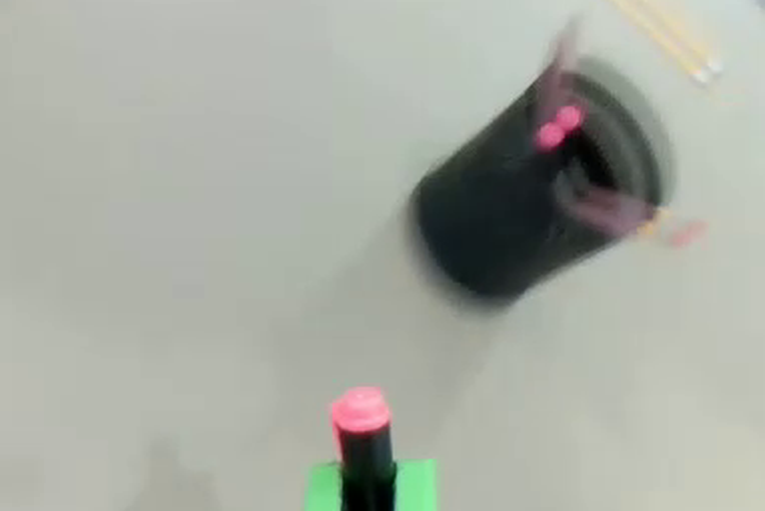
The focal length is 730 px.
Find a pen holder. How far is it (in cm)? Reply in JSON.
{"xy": [495, 223], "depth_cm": 31.7}
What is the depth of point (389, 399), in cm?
33.6
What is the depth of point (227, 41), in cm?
34.8
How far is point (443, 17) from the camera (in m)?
0.424
